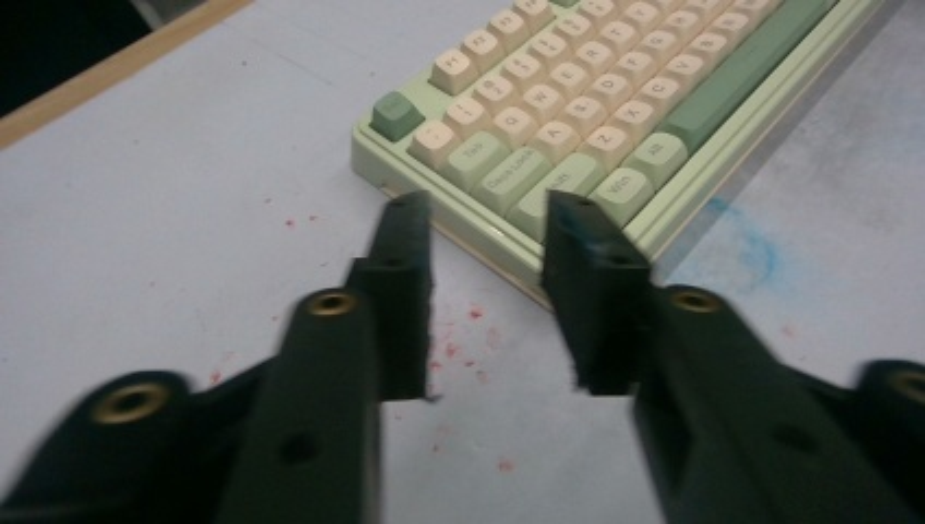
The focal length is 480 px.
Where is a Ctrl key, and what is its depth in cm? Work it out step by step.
Pixel: (625, 193)
Edge pixels: (608, 177), (638, 208)
Span in the image = √((638 - 608)² + (208 - 177)²) = 43 px
Physical span ≈ 1.6 cm
Depth = focal length × physical span / span in the image = 480 × 1.6 / 43 = 17.9 cm
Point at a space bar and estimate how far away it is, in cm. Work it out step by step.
Pixel: (705, 110)
Edge pixels: (733, 51), (761, 79)
Span in the image = √((761 - 733)² + (79 - 51)²) = 40 px
Physical span ≈ 1.7 cm
Depth = focal length × physical span / span in the image = 480 × 1.7 / 40 = 20.4 cm
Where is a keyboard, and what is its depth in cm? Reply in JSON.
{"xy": [607, 101], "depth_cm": 20.3}
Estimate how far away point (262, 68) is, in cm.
32.2
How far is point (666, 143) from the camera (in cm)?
18.5
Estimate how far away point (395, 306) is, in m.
0.084
